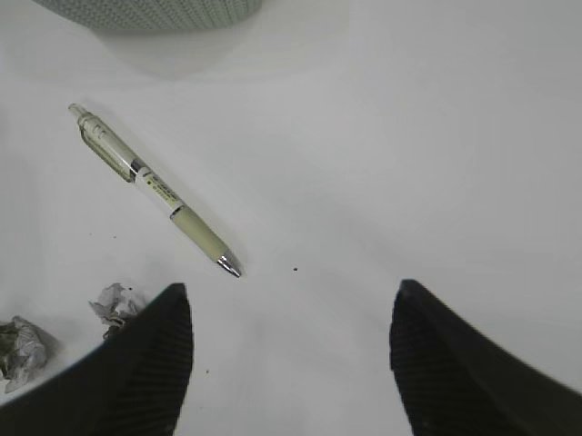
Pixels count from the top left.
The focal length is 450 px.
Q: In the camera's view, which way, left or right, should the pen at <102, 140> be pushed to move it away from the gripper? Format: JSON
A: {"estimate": "left"}
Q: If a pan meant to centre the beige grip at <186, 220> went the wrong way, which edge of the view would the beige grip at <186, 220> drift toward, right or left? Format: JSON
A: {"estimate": "left"}
